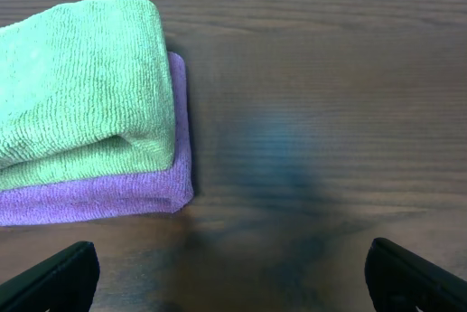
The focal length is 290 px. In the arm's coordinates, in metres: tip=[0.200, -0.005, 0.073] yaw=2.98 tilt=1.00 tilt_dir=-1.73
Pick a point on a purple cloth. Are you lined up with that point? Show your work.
Purple cloth: pixel (110, 195)
Spot straight below the gripper: (224, 285)
Gap right in the picture: about -0.066 m
Gap up in the picture: about 0.044 m
Picture right, in the arm's axes = (cos(yaw), sin(yaw)) = (cos(2.98), sin(2.98)) = (-0.987, 0.161)
Picture up, in the arm's axes = (-sin(yaw), cos(yaw)) = (-0.161, -0.987)
Move = gap right * picture right + gap up * picture up = -0.066 * (-0.987, 0.161) + 0.044 * (-0.161, -0.987) = (0.058, -0.054) m
Target = tip + move = (0.200, -0.005) + (0.058, -0.054) = (0.258, -0.059) m
Distance to move = sqrt(0.058^2 + (-0.054)^2) = 0.079 m
Lined up (within 0.02 m)? 0.079 >= 0.02, so no
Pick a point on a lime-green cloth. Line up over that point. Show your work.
Lime-green cloth: pixel (54, 98)
Spot straight below the gripper: (224, 285)
Gap right in the picture: about -0.078 m
Gap up in the picture: about 0.070 m
Picture right, in the arm's axes = (cos(yaw), sin(yaw)) = (cos(2.98), sin(2.98)) = (-0.987, 0.161)
Picture up, in the arm's axes = (-sin(yaw), cos(yaw)) = (-0.161, -0.987)
Move = gap right * picture right + gap up * picture up = -0.078 * (-0.987, 0.161) + 0.070 * (-0.161, -0.987) = (0.066, -0.082) m
Target = tip + move = (0.200, -0.005) + (0.066, -0.082) = (0.266, -0.087) m
Distance to move = sqrt(0.066^2 + (-0.082)^2) = 0.105 m
Lined up to begin with (within 0.02 m)? 0.105 >= 0.02, so no
